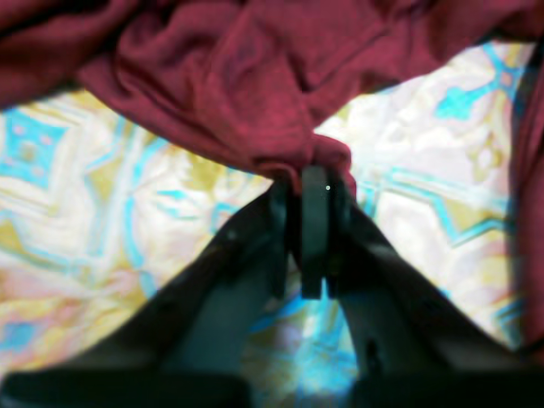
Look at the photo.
### Need depth of the fabric seen at (256, 97) from the camera.
A) 12.2 cm
B) 24.1 cm
A) 12.2 cm

### Need depth of pixel (35, 232) from the camera.
A) 20.9 cm
B) 6.4 cm
C) 9.5 cm
D) 14.1 cm
D) 14.1 cm

### Need depth of pixel (101, 220) from the camera.
A) 13.6 cm
B) 21.0 cm
C) 5.7 cm
D) 8.8 cm
A) 13.6 cm

